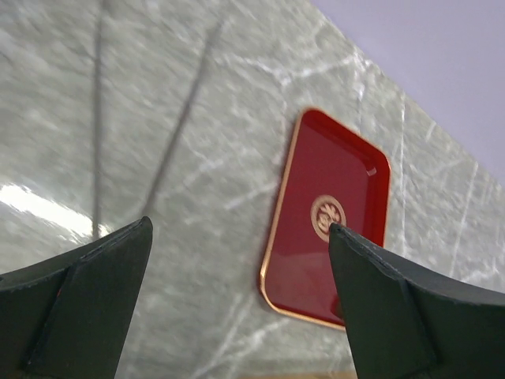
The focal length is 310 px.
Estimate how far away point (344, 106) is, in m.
0.435
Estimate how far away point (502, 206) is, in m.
0.637
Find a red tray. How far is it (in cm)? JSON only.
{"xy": [335, 179], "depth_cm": 39.5}
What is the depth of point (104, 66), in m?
0.276
